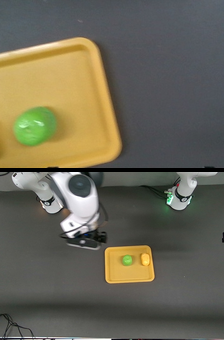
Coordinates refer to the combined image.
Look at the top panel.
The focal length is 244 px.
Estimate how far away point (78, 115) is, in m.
0.529
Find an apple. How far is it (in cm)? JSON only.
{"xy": [34, 125], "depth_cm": 46.7}
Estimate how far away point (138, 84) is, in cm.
53.0
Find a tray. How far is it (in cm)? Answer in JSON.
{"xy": [66, 74], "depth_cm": 51.7}
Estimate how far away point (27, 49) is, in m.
0.490
